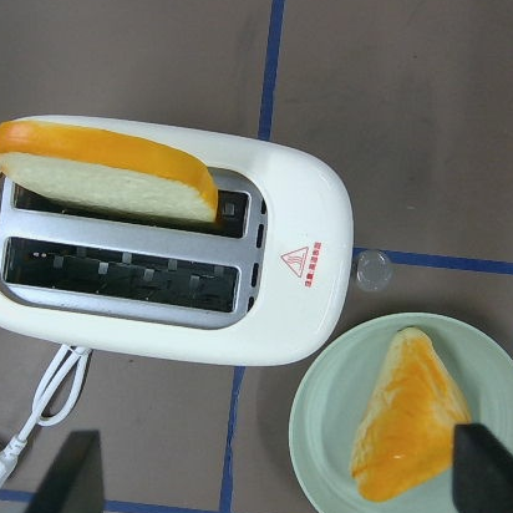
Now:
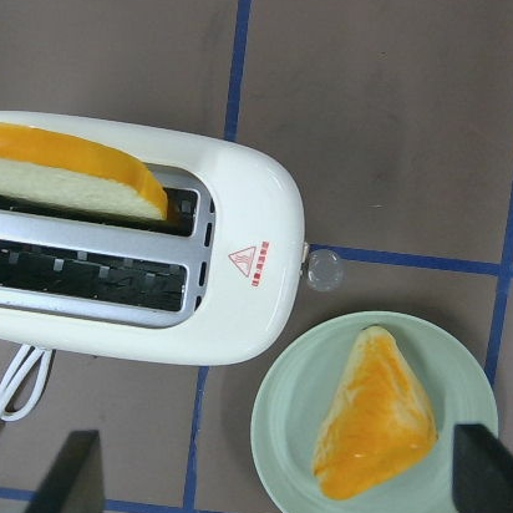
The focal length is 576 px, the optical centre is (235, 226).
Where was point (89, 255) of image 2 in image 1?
[134, 258]
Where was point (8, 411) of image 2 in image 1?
[44, 416]
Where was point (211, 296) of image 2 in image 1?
[263, 297]
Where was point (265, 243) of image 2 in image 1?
[318, 244]
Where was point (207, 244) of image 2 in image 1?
[259, 245]
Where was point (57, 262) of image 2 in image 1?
[102, 265]
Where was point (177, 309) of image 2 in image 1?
[228, 310]
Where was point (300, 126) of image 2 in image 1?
[334, 129]
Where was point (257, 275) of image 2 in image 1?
[309, 276]
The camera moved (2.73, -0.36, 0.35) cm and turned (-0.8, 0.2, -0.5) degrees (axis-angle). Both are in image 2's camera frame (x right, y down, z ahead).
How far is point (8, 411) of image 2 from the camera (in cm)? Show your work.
Match in image 1: (44, 416)
Lens distortion: small
Without the rotation = (44, 416) rotated by (0.8, -0.2, 0.5) degrees = (41, 406)
Parallax in x = 41 - 8 = 33 px
Pixels from centre = 41 - 235 = -194 px
Depth = (focal length * move right - pixels from centre * move ahead) / parallax = (576 * 2.73 - (-194) * 0.35) / 33 = (1572.48 - (-67.9)) / 33 = 1640.38 / 33 = 49.7 cm
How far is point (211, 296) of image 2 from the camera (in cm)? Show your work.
Match in image 1: (263, 297)
Lens distortion: small
Without the rotation = (263, 297) rotated by (0.8, -0.2, 0.5) degrees = (260, 289)
Parallax in x = 260 - 211 = 49 px
Pixels from centre = 260 - 235 = 25 px
Depth = (focal length * move right - pixels from centre * move ahead) / parallax = (576 * 2.73 - 25 * 0.35) / 49 = (1572.48 - 8.75) / 49 = 1563.73 / 49 = 31.9 cm
